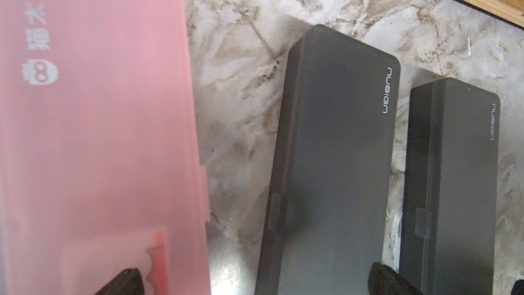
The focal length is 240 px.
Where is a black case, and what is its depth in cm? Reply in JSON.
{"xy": [453, 126], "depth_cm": 16.7}
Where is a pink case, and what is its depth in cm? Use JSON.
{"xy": [102, 197], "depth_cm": 9.5}
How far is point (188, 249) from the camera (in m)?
0.11
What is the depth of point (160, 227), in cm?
10.3
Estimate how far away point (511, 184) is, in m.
0.24
